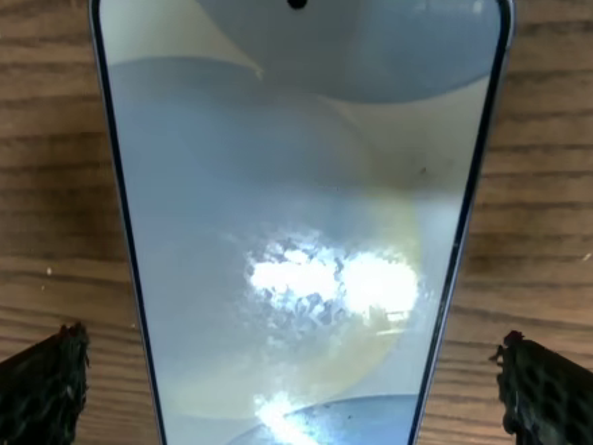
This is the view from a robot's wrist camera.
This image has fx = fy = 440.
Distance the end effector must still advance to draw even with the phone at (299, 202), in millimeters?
13mm ahead.
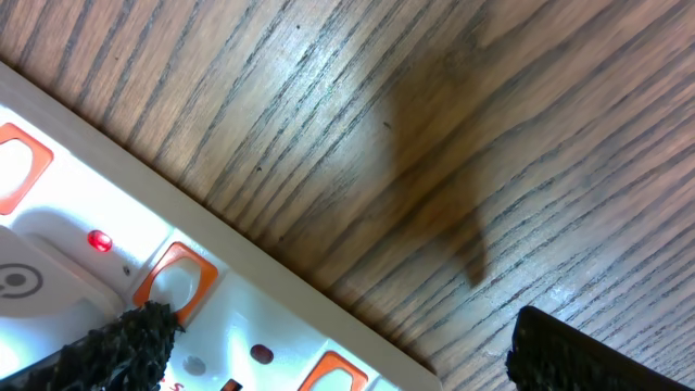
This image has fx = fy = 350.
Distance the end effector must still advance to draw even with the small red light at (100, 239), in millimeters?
9mm ahead.
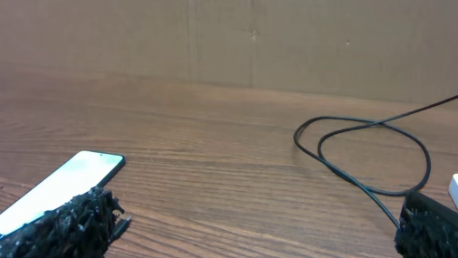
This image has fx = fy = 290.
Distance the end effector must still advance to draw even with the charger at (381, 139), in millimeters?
328mm ahead.
